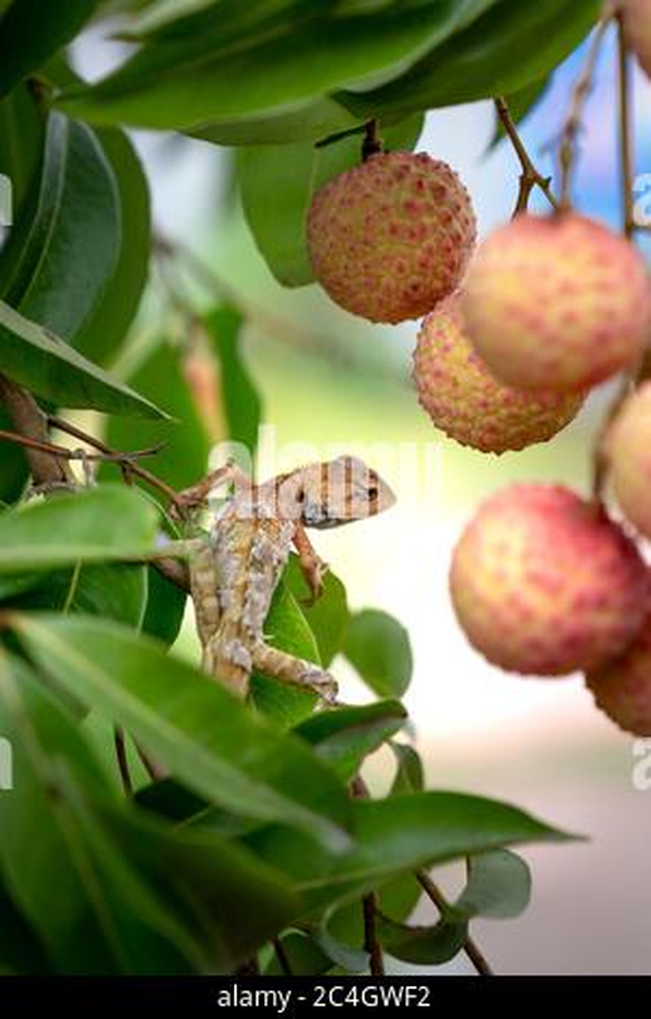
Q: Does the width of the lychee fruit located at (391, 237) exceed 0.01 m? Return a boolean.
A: True
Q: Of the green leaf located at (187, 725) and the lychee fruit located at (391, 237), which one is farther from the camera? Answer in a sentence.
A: The lychee fruit lies farther out.
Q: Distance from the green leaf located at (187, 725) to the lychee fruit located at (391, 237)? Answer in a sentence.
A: I get 0.151 m.
